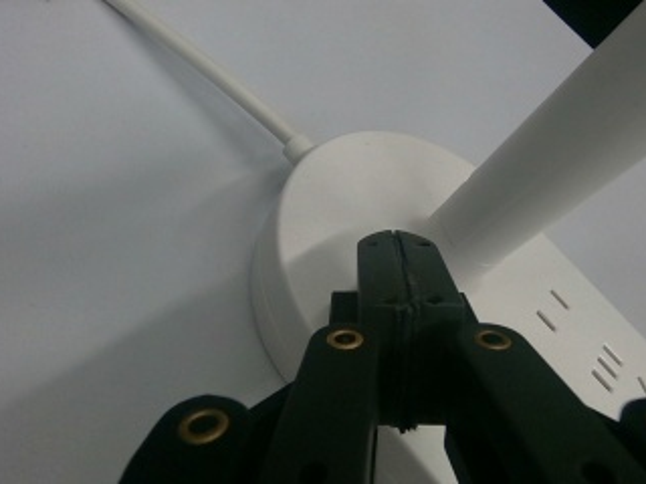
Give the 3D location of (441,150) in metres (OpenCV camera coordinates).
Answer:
(0.043, -0.033, 0.155)

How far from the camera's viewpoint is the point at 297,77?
19.6cm

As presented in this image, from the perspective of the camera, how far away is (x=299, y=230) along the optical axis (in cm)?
11.5

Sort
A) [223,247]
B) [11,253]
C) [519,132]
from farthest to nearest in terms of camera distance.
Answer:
[223,247], [11,253], [519,132]

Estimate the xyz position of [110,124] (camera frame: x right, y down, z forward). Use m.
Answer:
(-0.069, -0.038, 0.146)

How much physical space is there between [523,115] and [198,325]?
23.1cm

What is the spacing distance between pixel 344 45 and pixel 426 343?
189 mm

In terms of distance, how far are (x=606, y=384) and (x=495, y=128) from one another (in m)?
0.155

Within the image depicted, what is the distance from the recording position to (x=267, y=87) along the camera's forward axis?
186 millimetres

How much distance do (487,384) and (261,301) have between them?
72 millimetres

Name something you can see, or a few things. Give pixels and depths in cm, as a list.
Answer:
- stem (590,130): 7.9 cm

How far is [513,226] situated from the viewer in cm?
10.1

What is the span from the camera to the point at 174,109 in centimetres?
15.9

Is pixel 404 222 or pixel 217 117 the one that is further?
pixel 217 117

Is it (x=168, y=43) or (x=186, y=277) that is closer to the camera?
(x=186, y=277)

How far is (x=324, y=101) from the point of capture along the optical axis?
19.5 cm

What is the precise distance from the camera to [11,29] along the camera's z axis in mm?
152

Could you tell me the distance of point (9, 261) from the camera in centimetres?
11.4
